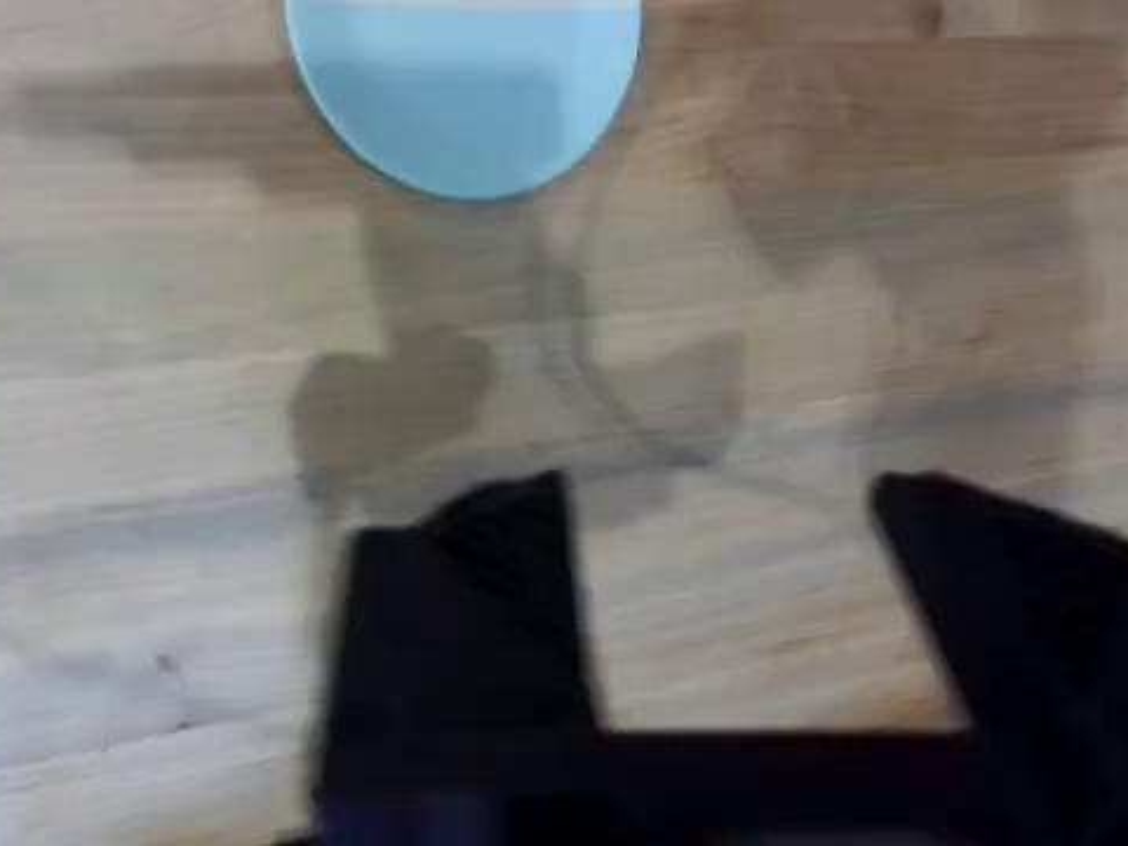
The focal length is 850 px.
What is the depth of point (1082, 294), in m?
0.376
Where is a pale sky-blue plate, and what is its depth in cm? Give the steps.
Pixel: (464, 95)
Edge pixels: (311, 101), (623, 101)
Size in pixels = 623 - 311 = 312 px
True size ~ 10.3 cm
Depth = focal length * true size / size in pixels = 850 * 10.3 / 312 = 28.1 cm
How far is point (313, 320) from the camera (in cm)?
29.2
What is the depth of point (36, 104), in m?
0.254
